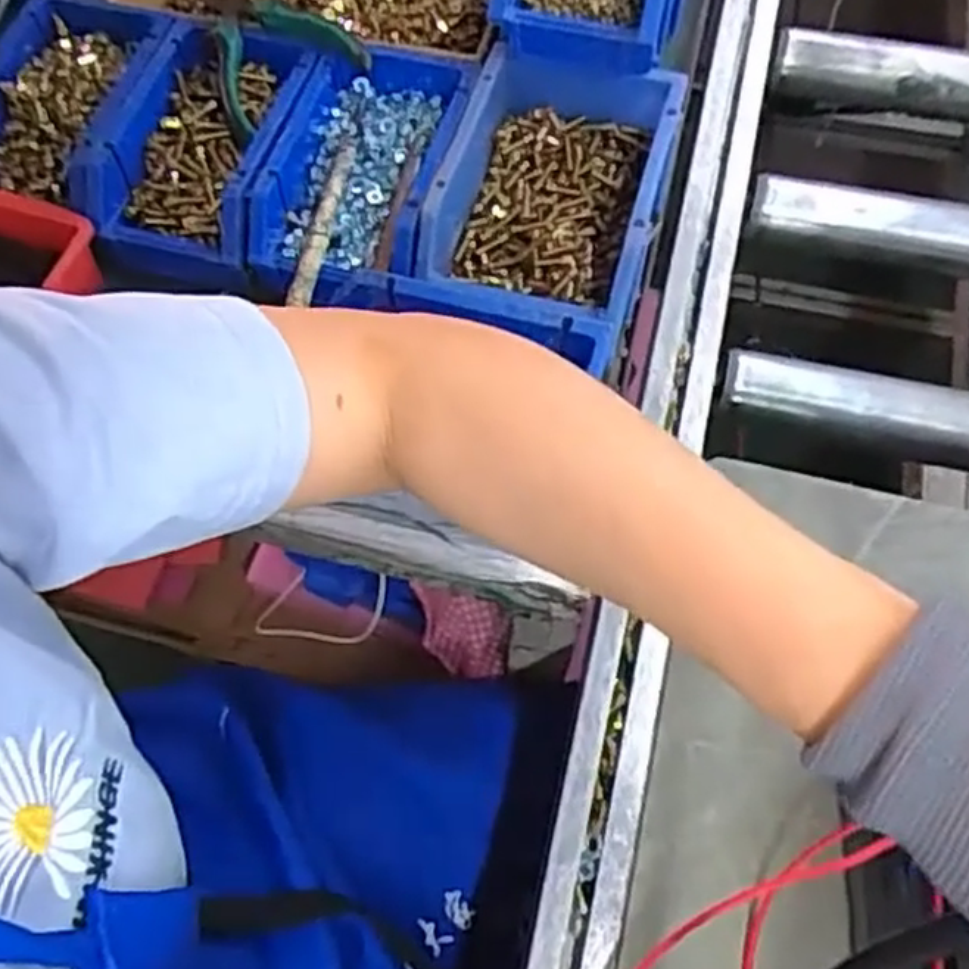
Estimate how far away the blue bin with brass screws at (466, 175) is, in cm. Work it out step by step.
Opposite edges: (660, 69), (560, 355)
Actual size ≈ 17.8 cm
Apparent size = sqrt((660 - 560)^2 + (355 - 69)^2) = 303 px
Focal length ≈ 970 px
Distance = focal length * actual size / apparent size = 970 * 17.8 / 303 = 57.0 cm
